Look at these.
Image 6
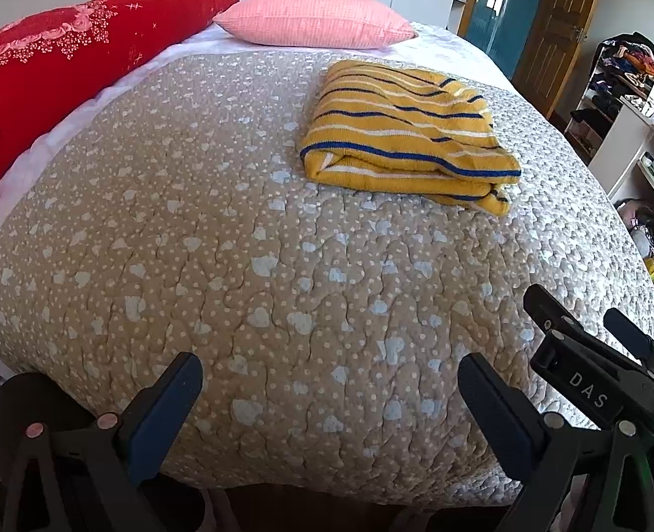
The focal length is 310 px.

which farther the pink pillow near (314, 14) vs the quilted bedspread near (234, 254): the pink pillow
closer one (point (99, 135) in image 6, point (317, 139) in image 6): point (317, 139) in image 6
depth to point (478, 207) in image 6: 10 inches
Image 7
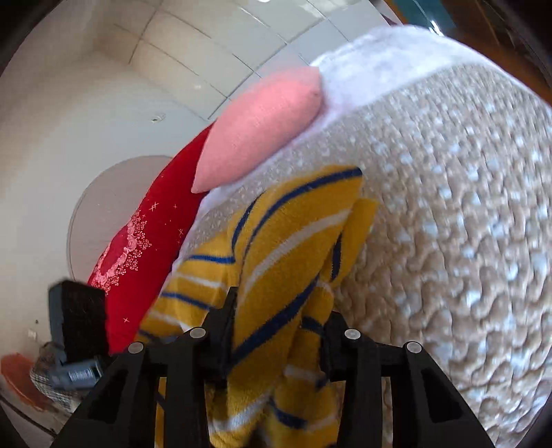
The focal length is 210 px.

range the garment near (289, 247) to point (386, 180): 7 inches
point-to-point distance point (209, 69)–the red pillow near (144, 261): 63 inches
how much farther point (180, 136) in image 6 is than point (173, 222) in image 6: 3 inches
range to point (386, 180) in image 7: 8 inches
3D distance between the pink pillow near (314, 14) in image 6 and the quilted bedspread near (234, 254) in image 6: 22 inches
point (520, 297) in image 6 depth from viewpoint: 9 inches
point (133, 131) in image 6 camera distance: 12 inches
